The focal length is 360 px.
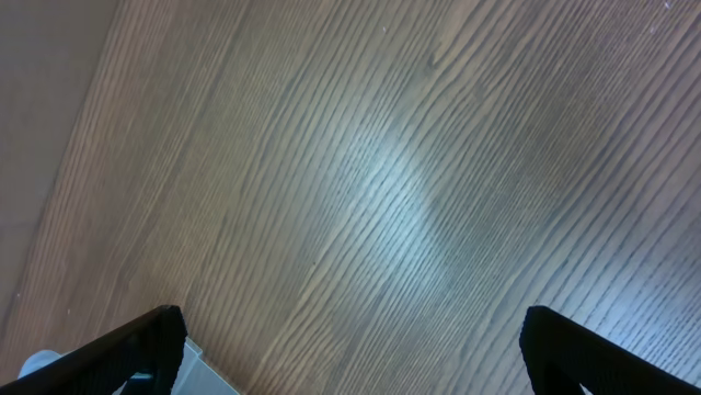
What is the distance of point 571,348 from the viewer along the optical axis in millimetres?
72

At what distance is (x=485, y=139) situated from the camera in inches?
12.51

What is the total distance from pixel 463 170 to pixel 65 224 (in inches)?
20.33

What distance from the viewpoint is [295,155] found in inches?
14.65

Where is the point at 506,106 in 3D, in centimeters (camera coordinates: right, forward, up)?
(14.0, 31.1, 7.8)

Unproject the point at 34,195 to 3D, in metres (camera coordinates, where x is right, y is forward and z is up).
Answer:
(-0.419, 0.471, 0.000)

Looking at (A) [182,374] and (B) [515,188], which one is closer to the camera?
(B) [515,188]

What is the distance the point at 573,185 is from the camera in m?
0.300

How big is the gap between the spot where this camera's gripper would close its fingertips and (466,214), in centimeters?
25.7

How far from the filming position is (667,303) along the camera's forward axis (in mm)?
286

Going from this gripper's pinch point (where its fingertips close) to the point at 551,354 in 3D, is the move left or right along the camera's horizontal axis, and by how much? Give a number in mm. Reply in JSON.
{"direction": "right", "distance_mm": 46}

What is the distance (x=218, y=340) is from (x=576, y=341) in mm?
421

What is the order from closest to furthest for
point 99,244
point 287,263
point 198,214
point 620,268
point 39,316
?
point 620,268 < point 287,263 < point 198,214 < point 99,244 < point 39,316

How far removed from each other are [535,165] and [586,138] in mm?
44

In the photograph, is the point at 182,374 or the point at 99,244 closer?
the point at 182,374

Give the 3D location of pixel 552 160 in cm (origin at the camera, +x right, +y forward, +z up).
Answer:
(17.6, 30.3, 3.0)

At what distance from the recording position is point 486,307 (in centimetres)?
32.6

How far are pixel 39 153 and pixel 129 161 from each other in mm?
124

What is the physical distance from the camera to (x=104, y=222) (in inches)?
17.96

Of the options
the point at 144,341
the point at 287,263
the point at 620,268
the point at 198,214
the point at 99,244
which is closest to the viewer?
the point at 144,341

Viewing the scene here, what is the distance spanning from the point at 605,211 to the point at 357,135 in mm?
225

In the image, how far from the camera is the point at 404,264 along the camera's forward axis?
0.346 m

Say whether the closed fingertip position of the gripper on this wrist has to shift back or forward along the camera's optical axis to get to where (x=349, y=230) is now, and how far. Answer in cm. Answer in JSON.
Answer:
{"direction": "forward", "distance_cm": 26.5}

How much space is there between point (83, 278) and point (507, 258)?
0.525m

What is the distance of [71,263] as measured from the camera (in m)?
0.479

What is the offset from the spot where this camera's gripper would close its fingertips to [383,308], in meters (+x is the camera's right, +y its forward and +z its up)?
(0.037, 0.260, -0.078)

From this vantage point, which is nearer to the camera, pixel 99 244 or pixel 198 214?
pixel 198 214
